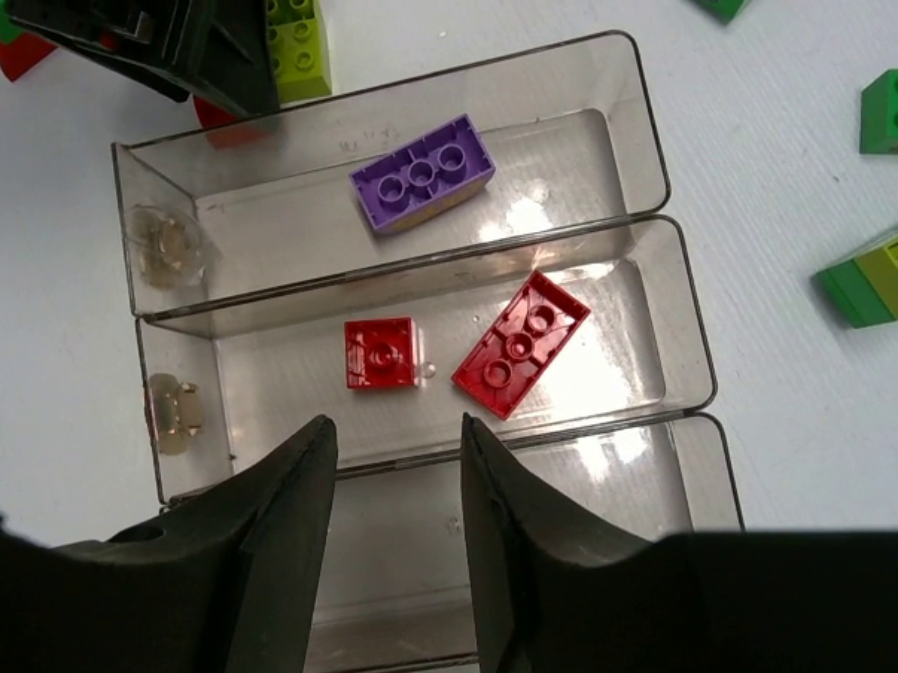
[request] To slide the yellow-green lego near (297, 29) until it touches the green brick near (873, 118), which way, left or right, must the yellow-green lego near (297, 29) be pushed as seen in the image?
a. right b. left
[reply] a
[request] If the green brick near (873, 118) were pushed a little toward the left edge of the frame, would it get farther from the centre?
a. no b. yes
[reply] a
